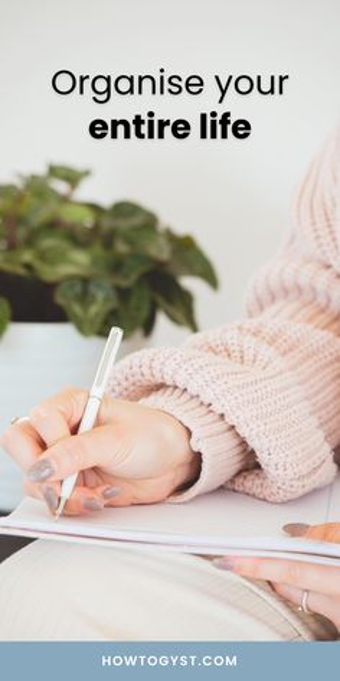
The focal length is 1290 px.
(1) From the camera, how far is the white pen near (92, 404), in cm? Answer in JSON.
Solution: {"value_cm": 76.8}
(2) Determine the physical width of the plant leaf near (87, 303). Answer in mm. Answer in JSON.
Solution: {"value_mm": 52}
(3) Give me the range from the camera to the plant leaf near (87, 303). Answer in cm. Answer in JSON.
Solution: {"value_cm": 130.1}
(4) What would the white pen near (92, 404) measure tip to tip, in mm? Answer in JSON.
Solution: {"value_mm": 121}
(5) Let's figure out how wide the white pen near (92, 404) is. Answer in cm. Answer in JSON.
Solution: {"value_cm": 0.8}
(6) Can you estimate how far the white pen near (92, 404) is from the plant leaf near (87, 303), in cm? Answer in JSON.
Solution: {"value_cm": 53.9}
